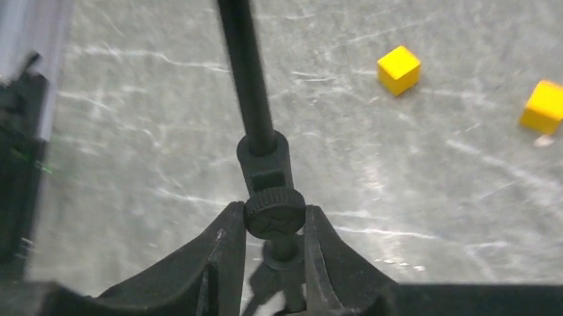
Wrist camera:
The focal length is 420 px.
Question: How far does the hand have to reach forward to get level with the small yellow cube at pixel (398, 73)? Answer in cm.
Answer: 18.7

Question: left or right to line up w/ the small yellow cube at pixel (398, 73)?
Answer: right

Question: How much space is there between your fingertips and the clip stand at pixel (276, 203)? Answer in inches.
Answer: 0.4

